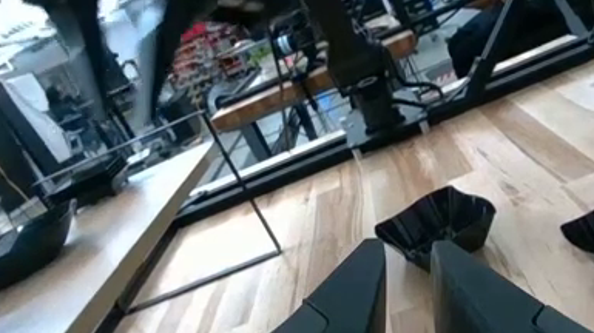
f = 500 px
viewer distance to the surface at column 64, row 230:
40.3 cm
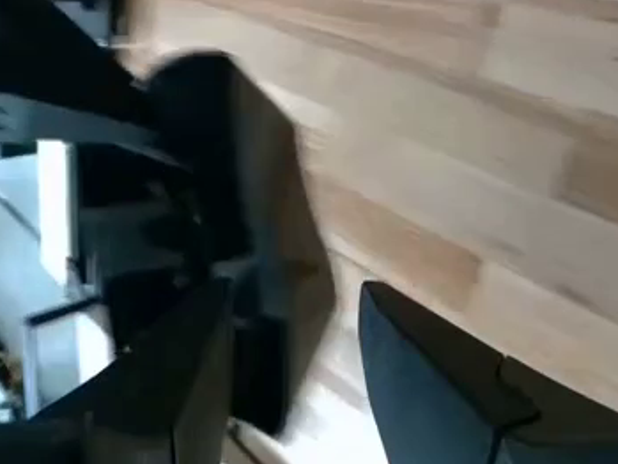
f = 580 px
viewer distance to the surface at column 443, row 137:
30.8 cm
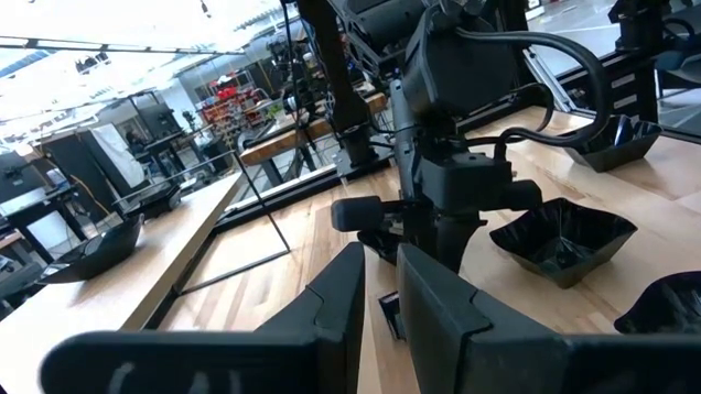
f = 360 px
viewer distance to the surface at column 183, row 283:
63.0 cm
